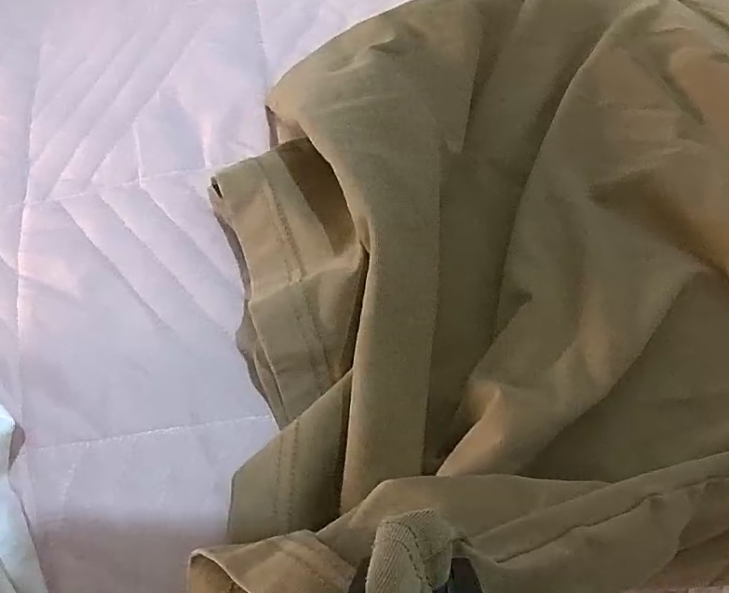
The khaki garment at pixel (604, 249) sits 30.7 cm from the camera.
In the comparison between the point at (124, 307) and the point at (51, 516), the closer to the camera is the point at (51, 516).
The z-distance from the camera to the point at (11, 305) is 29.7 cm.
From the look of it, the point at (164, 444) is 27.3 cm from the camera.
The distance of the point at (325, 181) from the khaki garment at pixel (604, 249) is about 13.0 cm.
The image puts the point at (325, 181) at a depth of 32.2 cm.
